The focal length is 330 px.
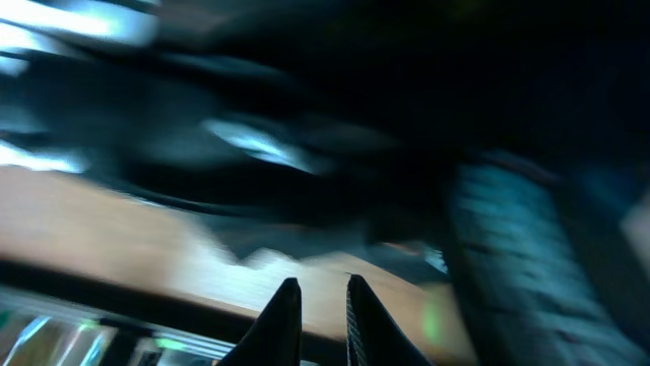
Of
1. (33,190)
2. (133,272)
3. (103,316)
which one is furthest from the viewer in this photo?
(103,316)

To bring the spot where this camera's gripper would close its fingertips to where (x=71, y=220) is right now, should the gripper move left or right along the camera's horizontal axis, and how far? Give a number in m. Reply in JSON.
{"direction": "left", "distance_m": 0.138}

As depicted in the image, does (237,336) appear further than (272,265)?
Yes

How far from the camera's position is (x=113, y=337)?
26.0cm

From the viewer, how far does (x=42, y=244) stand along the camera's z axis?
0.21 meters

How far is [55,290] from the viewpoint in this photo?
236 millimetres

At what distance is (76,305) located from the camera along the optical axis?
0.24m

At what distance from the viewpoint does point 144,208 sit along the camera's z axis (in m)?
0.16

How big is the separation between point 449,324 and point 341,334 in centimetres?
8.3

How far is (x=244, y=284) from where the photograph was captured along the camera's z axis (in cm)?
21.0

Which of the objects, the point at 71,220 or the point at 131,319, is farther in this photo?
the point at 131,319

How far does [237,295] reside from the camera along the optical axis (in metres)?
0.22

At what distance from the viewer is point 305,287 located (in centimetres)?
19.9

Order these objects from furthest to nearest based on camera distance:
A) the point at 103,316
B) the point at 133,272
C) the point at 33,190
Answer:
the point at 103,316 → the point at 133,272 → the point at 33,190

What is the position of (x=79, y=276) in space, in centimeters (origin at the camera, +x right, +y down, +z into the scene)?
(-17.8, 6.9, 24.0)

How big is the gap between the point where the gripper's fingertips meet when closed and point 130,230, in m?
0.13

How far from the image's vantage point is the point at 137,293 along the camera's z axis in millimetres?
247

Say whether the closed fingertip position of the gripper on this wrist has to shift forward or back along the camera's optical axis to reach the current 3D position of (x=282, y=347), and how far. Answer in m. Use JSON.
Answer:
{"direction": "back", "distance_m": 0.036}

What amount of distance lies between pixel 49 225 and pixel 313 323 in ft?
0.59

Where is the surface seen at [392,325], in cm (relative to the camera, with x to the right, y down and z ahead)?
(1.4, 2.9, 6.5)

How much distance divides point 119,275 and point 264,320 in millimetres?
210

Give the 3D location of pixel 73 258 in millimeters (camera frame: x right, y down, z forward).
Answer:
(-167, 52, 220)

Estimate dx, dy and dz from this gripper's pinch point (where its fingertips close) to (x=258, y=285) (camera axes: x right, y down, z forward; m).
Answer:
(-0.040, 0.030, 0.112)

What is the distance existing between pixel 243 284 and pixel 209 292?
35 mm

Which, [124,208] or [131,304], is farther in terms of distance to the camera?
[131,304]

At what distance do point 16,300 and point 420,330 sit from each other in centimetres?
29.2

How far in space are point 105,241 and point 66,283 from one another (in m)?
0.08
